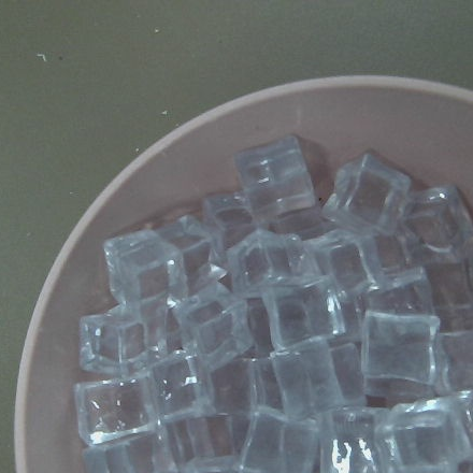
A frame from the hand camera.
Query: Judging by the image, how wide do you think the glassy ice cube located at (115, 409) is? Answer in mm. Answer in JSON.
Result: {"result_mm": 26}
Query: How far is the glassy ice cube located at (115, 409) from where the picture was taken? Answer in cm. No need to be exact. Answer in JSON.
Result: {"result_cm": 17}
